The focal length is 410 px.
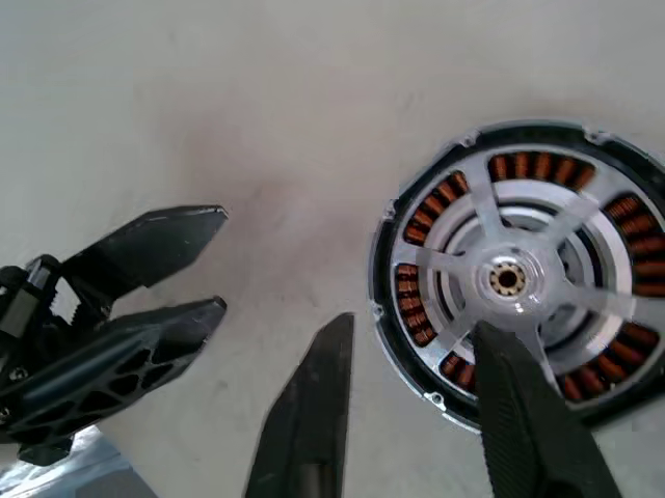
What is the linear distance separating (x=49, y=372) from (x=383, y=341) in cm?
9.3

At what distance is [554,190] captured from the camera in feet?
0.34

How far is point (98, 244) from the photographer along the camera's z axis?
0.16 metres

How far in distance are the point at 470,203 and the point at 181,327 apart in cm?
8.8

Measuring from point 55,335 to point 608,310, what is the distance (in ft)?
0.55

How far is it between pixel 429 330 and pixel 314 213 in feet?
0.27

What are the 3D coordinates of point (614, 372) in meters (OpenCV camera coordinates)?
(0.070, 0.031, 0.098)

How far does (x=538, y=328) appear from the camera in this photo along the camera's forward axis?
4.17 inches

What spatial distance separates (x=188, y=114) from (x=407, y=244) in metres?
0.15

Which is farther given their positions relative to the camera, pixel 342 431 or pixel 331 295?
pixel 331 295

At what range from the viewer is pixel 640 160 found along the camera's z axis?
97 millimetres

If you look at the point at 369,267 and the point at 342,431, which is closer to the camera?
the point at 342,431

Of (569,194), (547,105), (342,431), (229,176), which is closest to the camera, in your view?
(342,431)

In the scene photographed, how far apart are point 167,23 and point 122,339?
186 millimetres

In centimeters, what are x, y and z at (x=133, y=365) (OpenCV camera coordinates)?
(-5.3, 3.3, 11.1)

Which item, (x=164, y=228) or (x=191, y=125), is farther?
(x=191, y=125)

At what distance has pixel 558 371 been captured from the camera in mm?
104

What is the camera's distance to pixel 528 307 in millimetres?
106

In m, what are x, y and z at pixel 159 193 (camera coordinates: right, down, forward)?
(-0.089, -0.028, 0.217)

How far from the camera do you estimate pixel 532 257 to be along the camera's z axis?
0.10m

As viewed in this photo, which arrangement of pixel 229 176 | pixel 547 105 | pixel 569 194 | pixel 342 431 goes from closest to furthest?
1. pixel 342 431
2. pixel 569 194
3. pixel 547 105
4. pixel 229 176

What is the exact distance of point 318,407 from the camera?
0.223ft

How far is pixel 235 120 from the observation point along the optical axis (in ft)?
0.65
